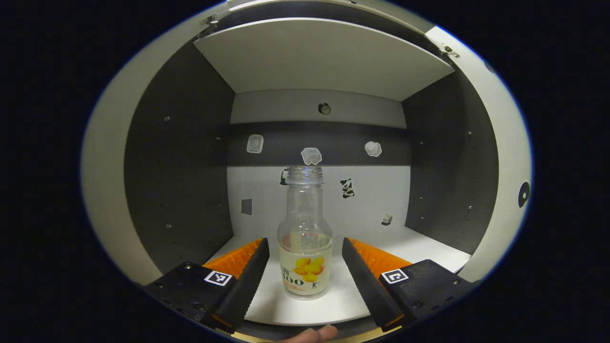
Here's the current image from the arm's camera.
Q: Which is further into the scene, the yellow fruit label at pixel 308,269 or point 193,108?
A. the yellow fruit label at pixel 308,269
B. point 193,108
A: B
